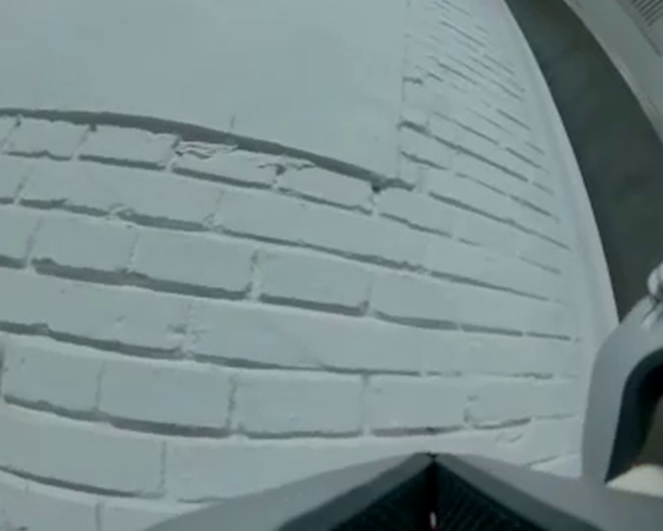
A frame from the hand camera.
Query: If I'm looking through this camera, how far away is point column 534, row 214?
Result: approx. 47.9 cm
Query: More than 50 cm between the camera and point column 424, row 322? Answer yes or no.
Result: no
Query: How distant is point column 576, row 158 from point column 560, row 314?
Result: approx. 43.7 cm
Query: How far is point column 534, row 214 away from point column 424, row 322?
Result: approx. 34.4 cm
Query: How far does point column 202, row 458 lie from the point of view of this shot?
Result: approx. 24.0 cm
